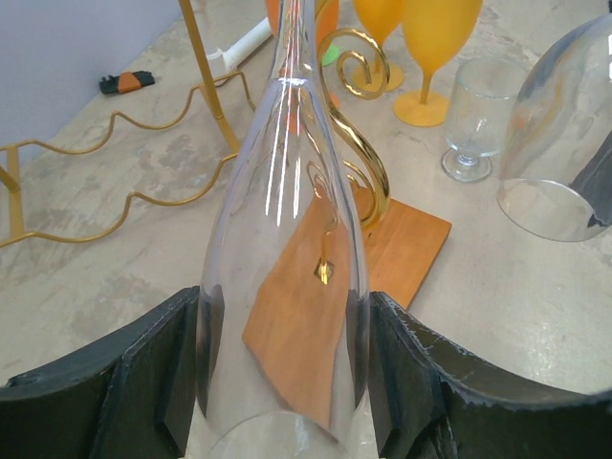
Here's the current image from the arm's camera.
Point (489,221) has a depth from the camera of 417 millimetres.
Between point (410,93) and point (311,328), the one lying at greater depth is point (410,93).
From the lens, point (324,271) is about 111 millimetres away.
